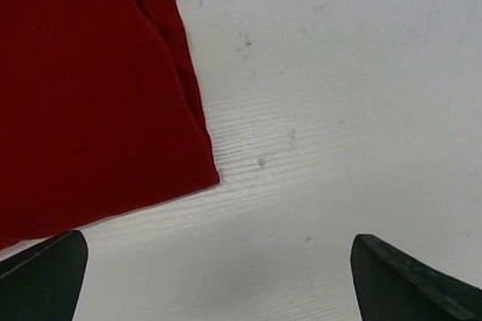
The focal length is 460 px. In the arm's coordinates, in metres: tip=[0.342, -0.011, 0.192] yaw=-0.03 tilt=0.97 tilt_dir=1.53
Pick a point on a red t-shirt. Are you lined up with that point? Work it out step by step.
Red t-shirt: pixel (16, 77)
Where the gripper would land if it went straight down: (222, 234)
Offset right in the image ≈ -0.130 m
Offset up in the image ≈ 0.098 m
Image right, in the arm's axes = (cos(yaw), sin(yaw)) = (cos(-0.03), sin(-0.03)) = (1.000, -0.030)
Image up, in the arm's axes = (-sin(yaw), cos(yaw)) = (0.030, 1.000)
Move = offset right × image right + offset up × image up = -0.130 × (1.000, -0.030) + 0.098 × (0.030, 1.000) = (-0.127, 0.102) m
Goal = tip + move = (0.342, -0.011) + (-0.127, 0.102) = (0.215, 0.091) m
Distance to move = √((-0.127)² + 0.102²) = 0.163 m
Lined up (within 0.02 m)? 0.163 ≥ 0.02, so no
